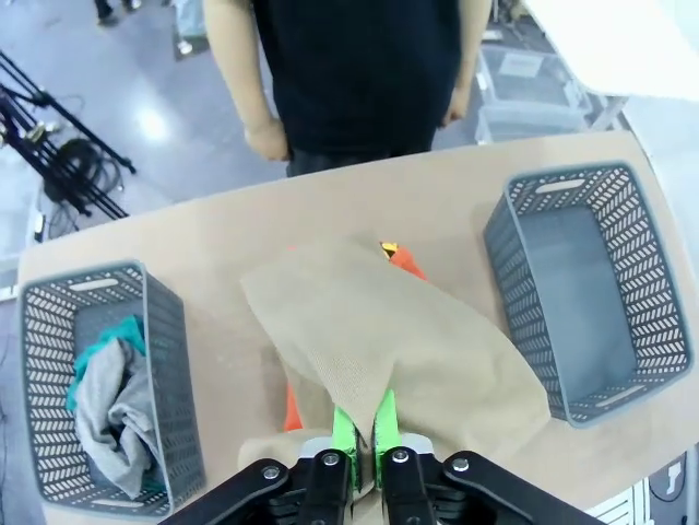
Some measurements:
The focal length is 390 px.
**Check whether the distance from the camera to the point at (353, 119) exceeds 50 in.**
No

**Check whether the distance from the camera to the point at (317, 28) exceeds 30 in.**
No

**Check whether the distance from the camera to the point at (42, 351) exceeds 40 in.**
No

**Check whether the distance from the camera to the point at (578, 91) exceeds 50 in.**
Yes

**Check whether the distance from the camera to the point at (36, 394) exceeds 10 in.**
Yes

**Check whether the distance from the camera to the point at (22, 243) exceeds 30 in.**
Yes

